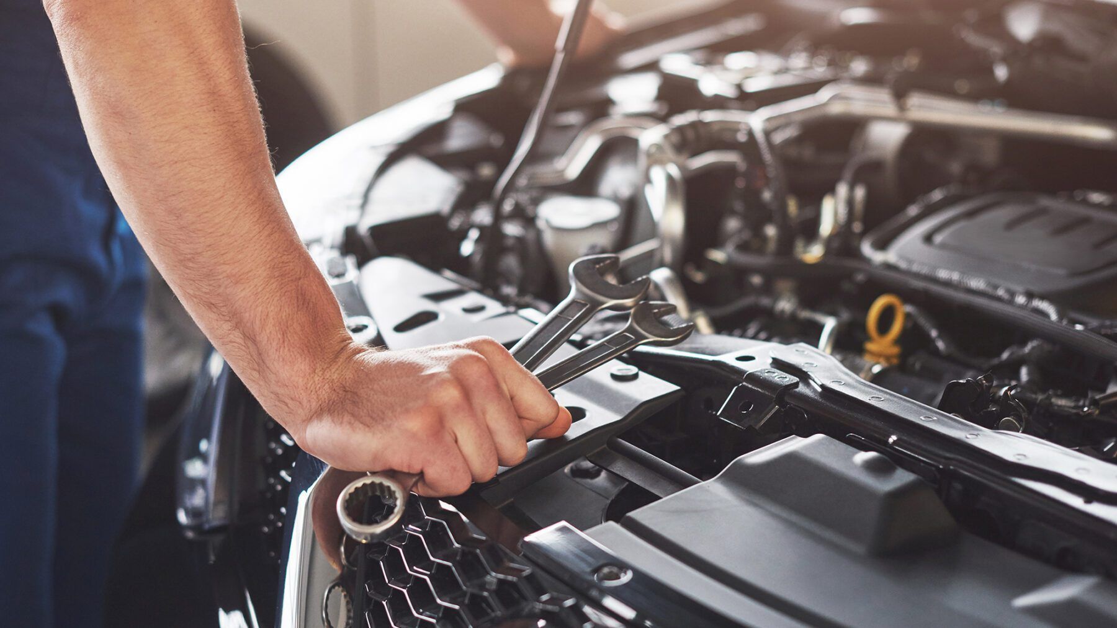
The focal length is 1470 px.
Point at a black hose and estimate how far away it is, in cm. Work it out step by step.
Pixel: (774, 188)
Opposite edges: (759, 121), (787, 252)
Size in pixels = sqrt((787 - 759)^2 + (252 - 121)^2) = 134 px
Physical size: about 9.5 cm
Depth = focal length * physical size / size in pixels = 1470 * 9.5 / 134 = 104.2 cm
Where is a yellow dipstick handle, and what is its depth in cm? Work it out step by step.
Pixel: (888, 338)
Opposite edges: (880, 362), (888, 294)
Size in pixels = sqrt((888 - 880)^2 + (362 - 294)^2) = 68 px
Physical size: about 4.4 cm
Depth = focal length * physical size / size in pixels = 1470 * 4.4 / 68 = 95.1 cm
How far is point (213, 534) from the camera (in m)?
0.962
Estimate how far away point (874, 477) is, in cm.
69.9
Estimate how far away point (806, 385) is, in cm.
77.5
